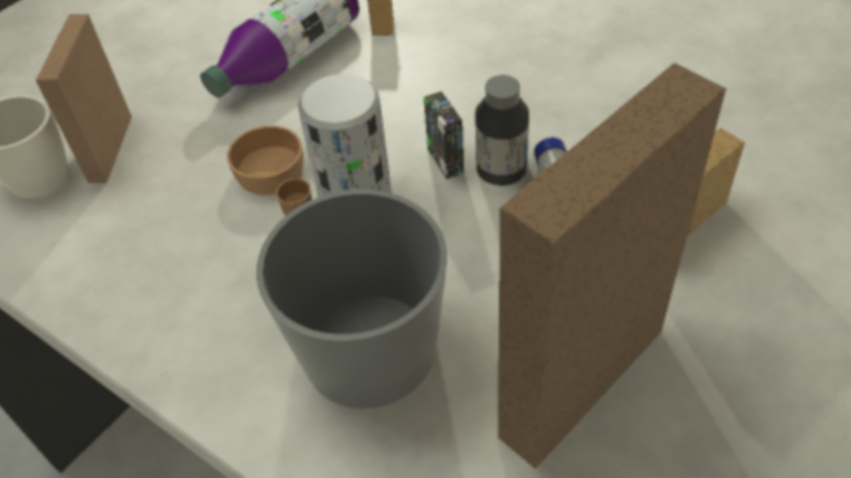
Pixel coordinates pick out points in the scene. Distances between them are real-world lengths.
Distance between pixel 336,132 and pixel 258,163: 17 cm
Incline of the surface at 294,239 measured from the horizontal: 84 degrees
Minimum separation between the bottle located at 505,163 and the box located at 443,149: 1 cm
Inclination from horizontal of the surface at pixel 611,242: 90 degrees
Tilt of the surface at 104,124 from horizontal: 90 degrees
